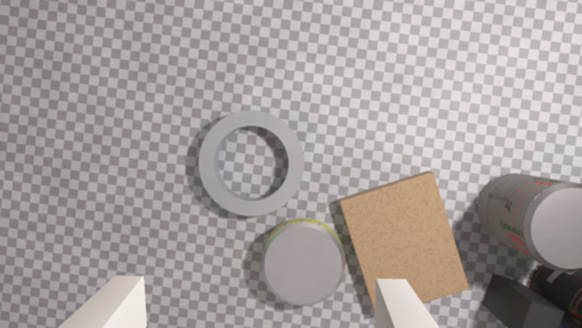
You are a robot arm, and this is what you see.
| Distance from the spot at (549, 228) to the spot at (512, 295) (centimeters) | 9 |
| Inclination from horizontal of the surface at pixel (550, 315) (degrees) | 0 |
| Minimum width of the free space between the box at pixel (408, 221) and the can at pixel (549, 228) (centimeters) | 3 |
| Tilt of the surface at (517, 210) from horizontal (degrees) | 90 |
